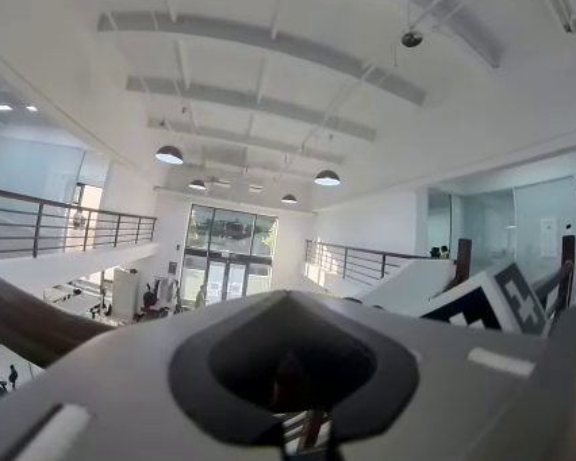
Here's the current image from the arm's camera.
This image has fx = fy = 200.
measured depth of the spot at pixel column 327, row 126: 3.50 m
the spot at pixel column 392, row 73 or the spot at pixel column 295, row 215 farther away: the spot at pixel column 295, row 215
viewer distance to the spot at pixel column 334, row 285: 5.08 m
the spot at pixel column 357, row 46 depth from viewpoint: 1.83 m
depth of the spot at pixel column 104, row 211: 3.39 m
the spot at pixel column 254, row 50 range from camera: 1.95 m
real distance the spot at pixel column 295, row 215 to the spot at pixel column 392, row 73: 5.29 m
